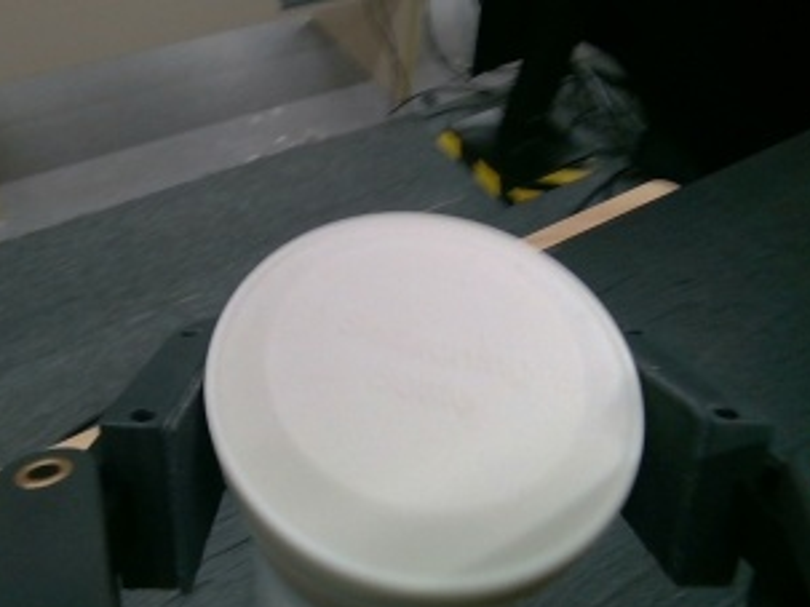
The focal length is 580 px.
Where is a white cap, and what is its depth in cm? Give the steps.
Position in the image: (429, 394)
Edge pixels: (229, 479), (635, 363)
Size in pixels = sqrt((635 - 229)^2 + (479 - 363)^2) = 422 px
True size ≈ 6.2 cm
Depth = focal length * true size / size in pixels = 580 * 6.2 / 422 = 8.5 cm
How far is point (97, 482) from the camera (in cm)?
6.9
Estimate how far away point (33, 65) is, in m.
1.361
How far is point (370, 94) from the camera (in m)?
1.993
